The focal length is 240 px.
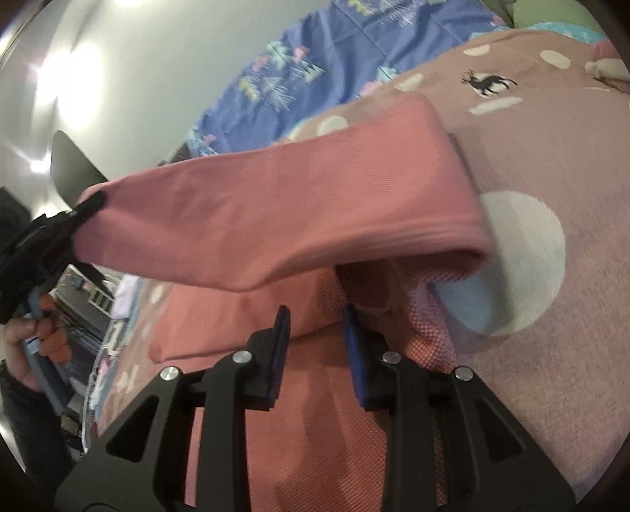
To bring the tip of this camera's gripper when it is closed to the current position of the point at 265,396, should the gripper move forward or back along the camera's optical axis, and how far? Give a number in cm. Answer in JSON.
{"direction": "back", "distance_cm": 6.6}

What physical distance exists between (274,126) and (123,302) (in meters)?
0.947

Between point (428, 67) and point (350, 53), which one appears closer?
point (428, 67)

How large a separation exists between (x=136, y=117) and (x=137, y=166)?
0.377 metres

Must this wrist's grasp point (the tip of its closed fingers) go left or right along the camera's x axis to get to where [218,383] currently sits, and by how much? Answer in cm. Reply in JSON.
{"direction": "left", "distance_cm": 3.1}

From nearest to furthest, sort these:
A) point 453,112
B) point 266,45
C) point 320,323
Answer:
1. point 320,323
2. point 453,112
3. point 266,45

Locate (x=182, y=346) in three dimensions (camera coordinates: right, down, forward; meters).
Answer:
(-0.149, 0.107, 0.225)

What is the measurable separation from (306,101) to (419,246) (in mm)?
893

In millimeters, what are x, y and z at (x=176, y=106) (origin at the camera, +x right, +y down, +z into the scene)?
(-779, -801, 1006)

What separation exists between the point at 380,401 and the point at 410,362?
16mm

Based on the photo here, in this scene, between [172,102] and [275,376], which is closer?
[275,376]

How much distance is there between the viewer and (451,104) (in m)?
0.292

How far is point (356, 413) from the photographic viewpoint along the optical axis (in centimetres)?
8.1

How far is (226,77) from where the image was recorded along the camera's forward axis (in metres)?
0.887

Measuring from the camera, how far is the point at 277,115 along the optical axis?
83.5 centimetres

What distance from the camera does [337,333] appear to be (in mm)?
118

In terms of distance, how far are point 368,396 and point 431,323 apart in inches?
1.41

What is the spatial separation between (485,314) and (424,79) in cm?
48.0

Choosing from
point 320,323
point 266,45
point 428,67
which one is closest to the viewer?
point 320,323

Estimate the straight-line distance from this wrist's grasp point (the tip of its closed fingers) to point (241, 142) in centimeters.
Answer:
100.0

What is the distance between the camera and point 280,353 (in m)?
0.086

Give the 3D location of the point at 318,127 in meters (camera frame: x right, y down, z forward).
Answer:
(0.005, -0.271, 0.486)

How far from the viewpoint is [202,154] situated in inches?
40.15

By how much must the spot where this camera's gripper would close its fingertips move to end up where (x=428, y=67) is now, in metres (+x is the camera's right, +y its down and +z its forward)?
(0.244, -0.435, 0.244)

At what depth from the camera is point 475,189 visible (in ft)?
0.355

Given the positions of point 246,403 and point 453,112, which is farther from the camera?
point 453,112

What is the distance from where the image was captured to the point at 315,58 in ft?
2.277
